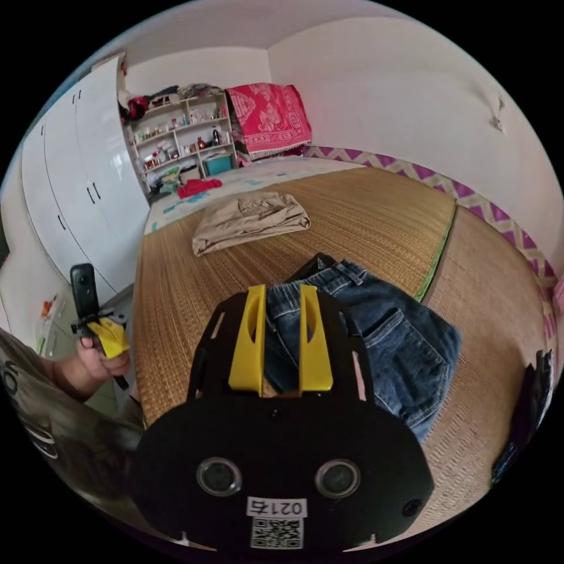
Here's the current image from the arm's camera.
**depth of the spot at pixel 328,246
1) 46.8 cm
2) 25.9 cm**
1)

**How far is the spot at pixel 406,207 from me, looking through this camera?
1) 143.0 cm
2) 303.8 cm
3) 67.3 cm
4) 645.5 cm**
3)

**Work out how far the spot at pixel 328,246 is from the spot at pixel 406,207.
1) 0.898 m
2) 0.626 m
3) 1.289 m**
2)

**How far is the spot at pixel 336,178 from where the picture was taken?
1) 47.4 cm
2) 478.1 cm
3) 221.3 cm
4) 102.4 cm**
4)

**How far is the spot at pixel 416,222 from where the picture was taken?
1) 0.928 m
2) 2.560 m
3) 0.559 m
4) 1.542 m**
3)

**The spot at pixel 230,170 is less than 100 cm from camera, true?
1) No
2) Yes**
1)

